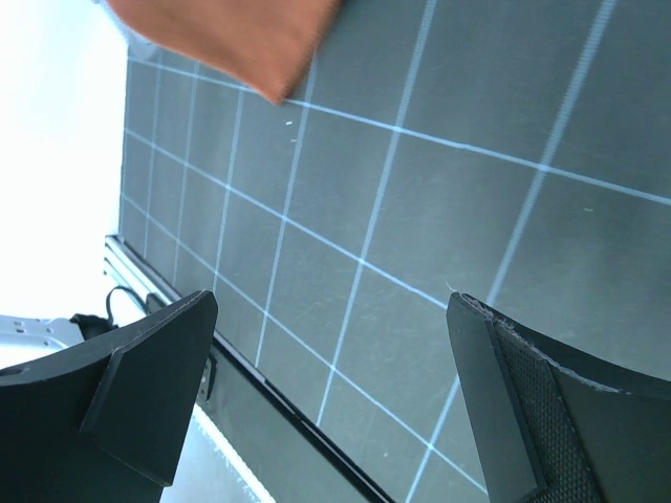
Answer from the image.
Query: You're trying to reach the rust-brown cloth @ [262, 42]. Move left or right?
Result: left
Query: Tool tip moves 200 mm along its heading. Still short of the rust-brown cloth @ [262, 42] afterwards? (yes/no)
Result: Yes.
